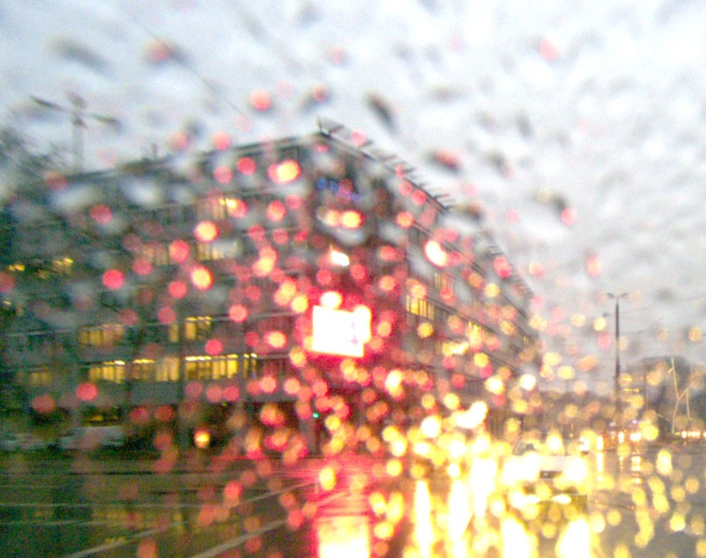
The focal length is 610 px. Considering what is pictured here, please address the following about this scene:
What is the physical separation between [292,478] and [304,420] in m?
28.5

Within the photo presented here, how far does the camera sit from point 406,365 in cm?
5594

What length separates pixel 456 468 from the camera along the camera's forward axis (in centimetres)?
2413

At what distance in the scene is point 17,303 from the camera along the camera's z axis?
43.2 metres

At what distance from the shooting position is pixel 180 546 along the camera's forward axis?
383 inches

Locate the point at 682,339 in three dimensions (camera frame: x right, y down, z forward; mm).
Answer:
(14445, 2221, 25096)

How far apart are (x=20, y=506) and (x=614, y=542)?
13.6 meters

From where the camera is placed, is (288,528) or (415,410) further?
(415,410)

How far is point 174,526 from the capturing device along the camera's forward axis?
1179 cm

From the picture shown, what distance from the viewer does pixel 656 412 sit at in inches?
2288

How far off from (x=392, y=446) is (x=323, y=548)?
4555cm

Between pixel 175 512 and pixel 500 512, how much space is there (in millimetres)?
6908

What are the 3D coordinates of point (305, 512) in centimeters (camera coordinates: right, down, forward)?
(-101, 465, 1250)

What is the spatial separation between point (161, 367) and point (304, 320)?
601 inches

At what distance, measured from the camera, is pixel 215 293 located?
56.3 metres

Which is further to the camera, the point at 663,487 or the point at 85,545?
the point at 663,487

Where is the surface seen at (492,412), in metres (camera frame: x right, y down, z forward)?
(16.90, 15.91, 74.37)

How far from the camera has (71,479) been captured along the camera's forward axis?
22.6m

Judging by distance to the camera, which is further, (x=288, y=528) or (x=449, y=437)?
(x=449, y=437)

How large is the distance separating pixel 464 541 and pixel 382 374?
4871 centimetres

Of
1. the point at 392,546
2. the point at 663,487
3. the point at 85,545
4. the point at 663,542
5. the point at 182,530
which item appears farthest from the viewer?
the point at 663,487

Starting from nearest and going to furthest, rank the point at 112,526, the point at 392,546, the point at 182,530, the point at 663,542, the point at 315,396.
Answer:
1. the point at 663,542
2. the point at 392,546
3. the point at 182,530
4. the point at 112,526
5. the point at 315,396

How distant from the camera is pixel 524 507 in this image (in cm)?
1100
